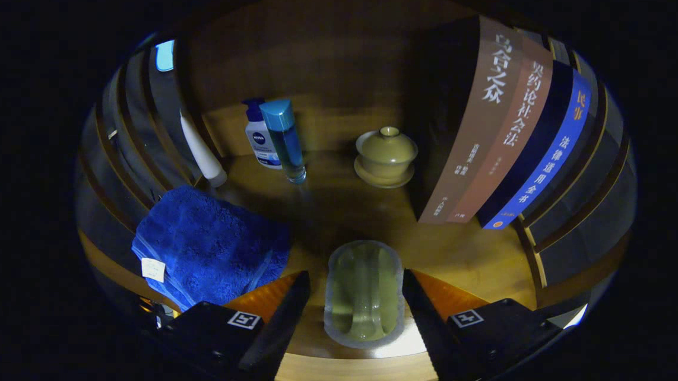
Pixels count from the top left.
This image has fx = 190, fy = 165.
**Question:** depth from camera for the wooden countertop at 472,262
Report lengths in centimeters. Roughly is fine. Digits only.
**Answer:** 18

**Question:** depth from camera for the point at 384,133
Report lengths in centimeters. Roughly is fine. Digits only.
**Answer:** 23

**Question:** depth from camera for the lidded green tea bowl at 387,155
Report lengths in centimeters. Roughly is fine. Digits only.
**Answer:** 23

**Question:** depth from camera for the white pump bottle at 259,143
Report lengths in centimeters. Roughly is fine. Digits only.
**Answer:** 27

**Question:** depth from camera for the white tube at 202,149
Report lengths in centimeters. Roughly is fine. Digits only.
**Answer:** 24

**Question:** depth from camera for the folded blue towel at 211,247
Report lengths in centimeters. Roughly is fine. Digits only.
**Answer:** 15

